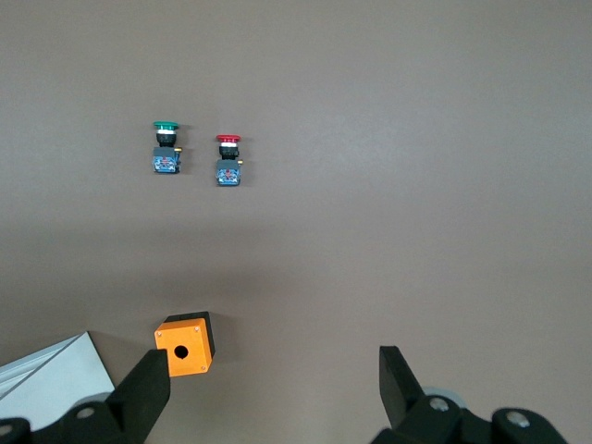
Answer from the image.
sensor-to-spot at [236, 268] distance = 60.7 cm.
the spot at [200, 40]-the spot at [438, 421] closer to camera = The spot at [438, 421].
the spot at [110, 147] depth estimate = 57.4 cm.
